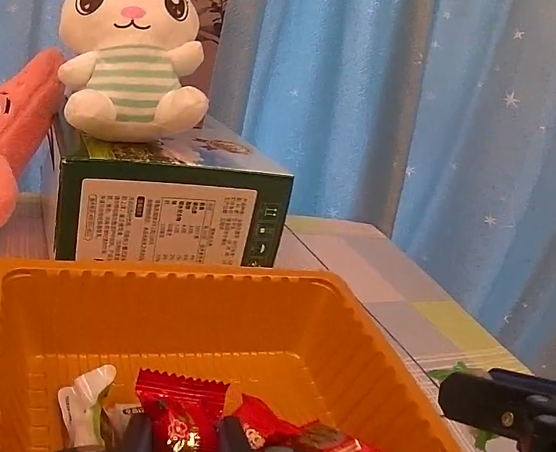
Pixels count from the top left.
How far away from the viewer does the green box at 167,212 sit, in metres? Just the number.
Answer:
0.435
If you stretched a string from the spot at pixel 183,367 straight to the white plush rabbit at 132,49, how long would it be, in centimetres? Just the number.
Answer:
26.0
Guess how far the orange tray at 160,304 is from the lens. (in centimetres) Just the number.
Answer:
37.2
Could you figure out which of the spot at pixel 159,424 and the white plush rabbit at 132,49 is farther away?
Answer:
white plush rabbit at 132,49
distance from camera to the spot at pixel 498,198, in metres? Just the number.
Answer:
0.863
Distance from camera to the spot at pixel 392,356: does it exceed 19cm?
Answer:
Yes
